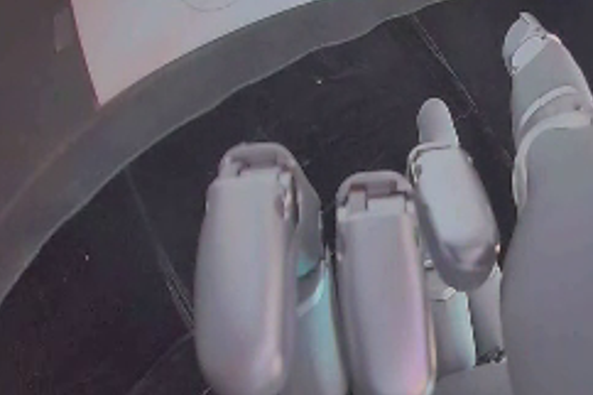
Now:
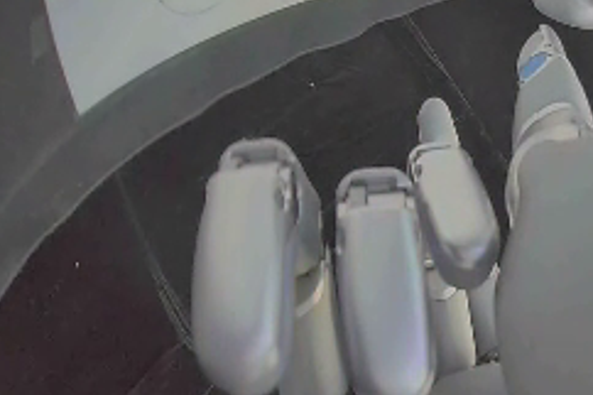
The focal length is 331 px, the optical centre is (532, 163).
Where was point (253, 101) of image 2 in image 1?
[261, 98]
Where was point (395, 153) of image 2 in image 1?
[398, 151]
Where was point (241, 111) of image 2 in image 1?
[249, 107]
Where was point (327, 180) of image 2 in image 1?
[329, 179]
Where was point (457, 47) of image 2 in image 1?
[461, 45]
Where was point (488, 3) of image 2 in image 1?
[492, 1]
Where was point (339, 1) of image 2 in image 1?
out of view
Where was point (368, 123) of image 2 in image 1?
[374, 120]
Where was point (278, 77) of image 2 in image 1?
[285, 74]
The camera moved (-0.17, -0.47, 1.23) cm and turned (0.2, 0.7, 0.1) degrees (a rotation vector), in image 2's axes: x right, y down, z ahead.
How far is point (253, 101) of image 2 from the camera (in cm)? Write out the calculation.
In image 1: (261, 98)
Lens distortion: too large to triangulate
Depth ≈ 54.6 cm
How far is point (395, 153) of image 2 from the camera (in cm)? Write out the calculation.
In image 1: (398, 151)
Lens distortion: too large to triangulate
Depth ≈ 77.3 cm
